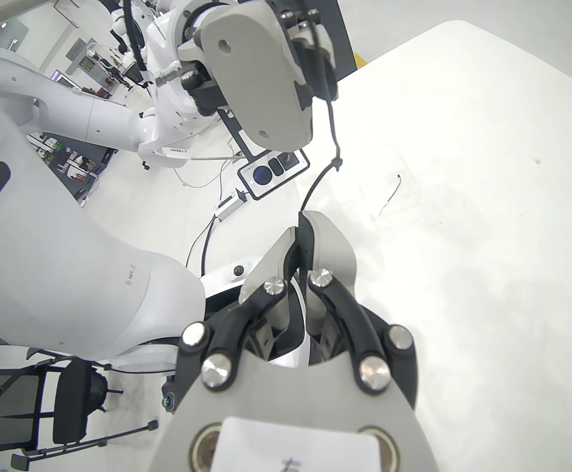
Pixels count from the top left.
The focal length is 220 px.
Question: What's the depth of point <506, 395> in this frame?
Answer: 23.7 centimetres

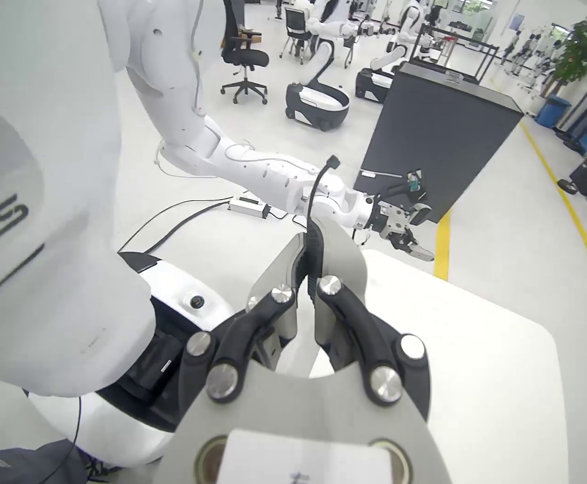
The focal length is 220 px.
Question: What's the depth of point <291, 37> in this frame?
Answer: 346.5 centimetres

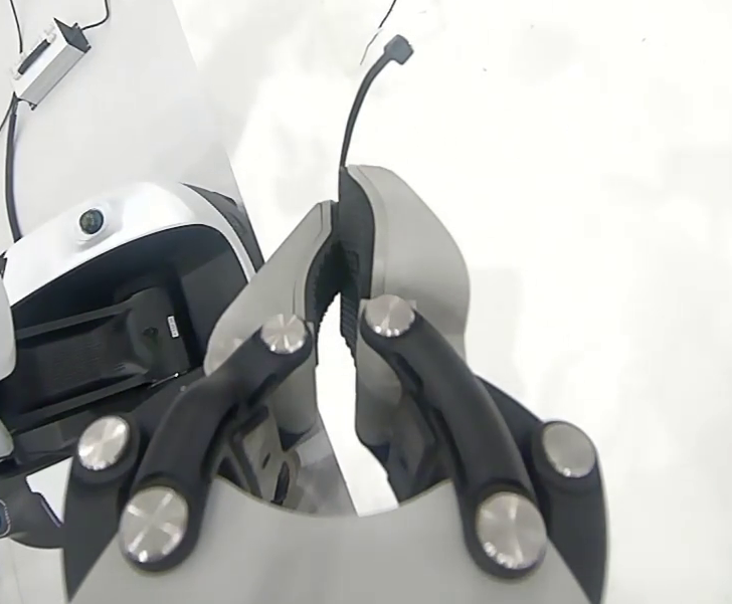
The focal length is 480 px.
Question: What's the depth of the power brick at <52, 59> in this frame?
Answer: 132.6 centimetres

